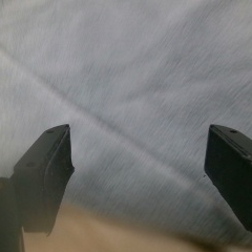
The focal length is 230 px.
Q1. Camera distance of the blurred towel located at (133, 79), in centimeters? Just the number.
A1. 17.1

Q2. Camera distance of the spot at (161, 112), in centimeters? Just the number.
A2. 15.6

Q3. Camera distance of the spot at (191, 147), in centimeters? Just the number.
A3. 14.3

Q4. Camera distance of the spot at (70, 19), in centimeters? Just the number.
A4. 21.6

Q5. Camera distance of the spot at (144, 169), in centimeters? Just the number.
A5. 13.9

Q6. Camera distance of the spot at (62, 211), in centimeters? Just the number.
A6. 13.7

